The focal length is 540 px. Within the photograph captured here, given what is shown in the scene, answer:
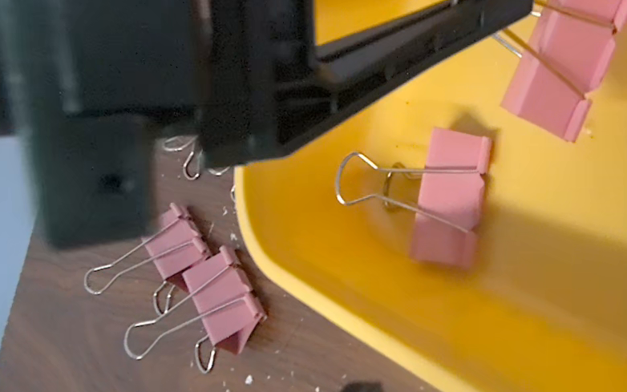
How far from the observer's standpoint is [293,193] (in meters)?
0.25

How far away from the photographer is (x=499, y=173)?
21.8 cm

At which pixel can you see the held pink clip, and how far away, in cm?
(570, 48), 15.6 cm

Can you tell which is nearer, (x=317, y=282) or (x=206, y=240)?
(x=317, y=282)

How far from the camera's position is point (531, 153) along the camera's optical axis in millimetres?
207

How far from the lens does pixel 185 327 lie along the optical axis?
0.38m

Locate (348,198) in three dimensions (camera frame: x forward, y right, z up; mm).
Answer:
(263, 18, -1)

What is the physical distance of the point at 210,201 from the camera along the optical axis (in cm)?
38.6

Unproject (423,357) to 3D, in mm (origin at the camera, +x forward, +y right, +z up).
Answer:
(157, 32, -42)

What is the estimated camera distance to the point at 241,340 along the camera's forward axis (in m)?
0.33

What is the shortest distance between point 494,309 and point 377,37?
11.6cm

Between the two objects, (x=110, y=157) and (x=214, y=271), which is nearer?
(x=110, y=157)

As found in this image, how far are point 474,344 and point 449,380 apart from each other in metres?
0.02

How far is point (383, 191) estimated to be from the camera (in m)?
0.26

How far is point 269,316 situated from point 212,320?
29 mm

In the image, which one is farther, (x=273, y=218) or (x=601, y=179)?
(x=273, y=218)

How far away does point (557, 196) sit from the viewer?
0.20 metres

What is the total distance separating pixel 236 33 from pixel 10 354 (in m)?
0.53
